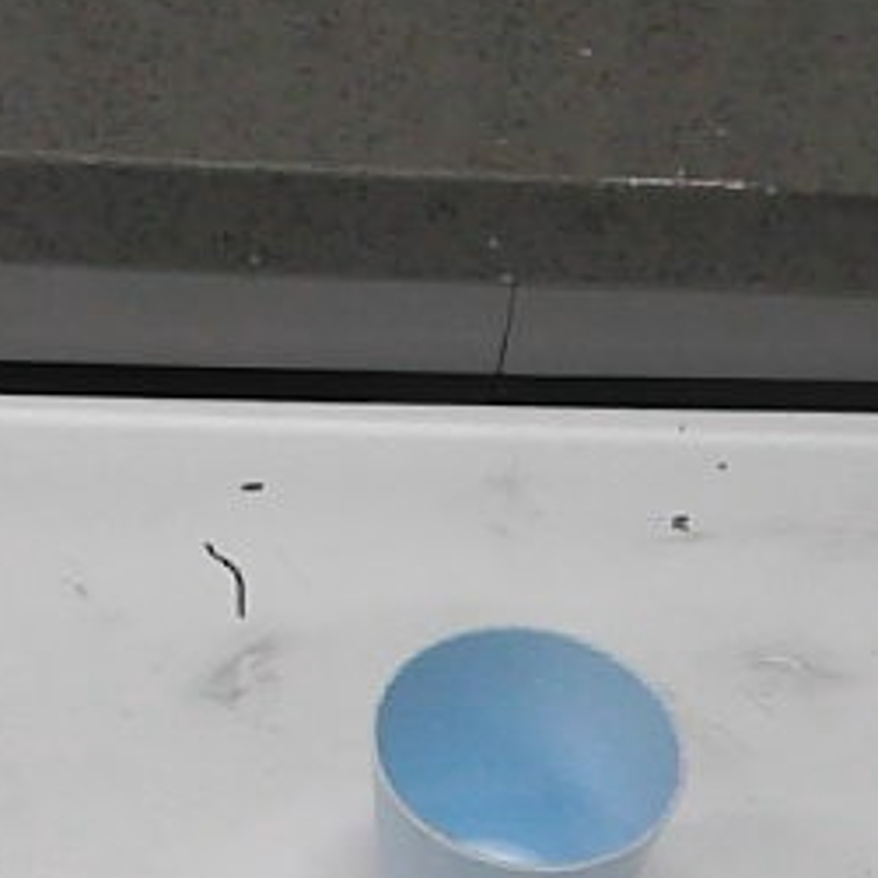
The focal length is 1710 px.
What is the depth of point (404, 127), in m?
0.56
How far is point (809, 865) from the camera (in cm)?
49.5
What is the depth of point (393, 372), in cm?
62.0
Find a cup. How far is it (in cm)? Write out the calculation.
Position in the image: (526, 753)
Endpoints: (379, 820), (662, 820)
Apparent span = 662 − 379 = 283 px
Physical span ≈ 6.9 cm
Distance = focal length × physical span ÷ apparent span = 1710 × 6.9 ÷ 283 = 41.7 cm
